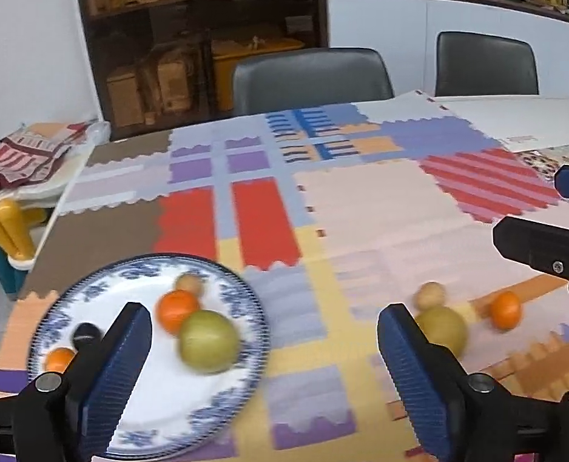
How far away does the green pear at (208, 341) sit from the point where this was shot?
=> 255 millimetres.
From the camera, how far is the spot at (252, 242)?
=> 408 millimetres.
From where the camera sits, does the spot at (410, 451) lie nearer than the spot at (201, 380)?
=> Yes.
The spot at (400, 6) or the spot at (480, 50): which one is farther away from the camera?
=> The spot at (400, 6).
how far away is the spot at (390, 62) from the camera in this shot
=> 1217 millimetres.
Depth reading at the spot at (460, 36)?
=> 889 millimetres.
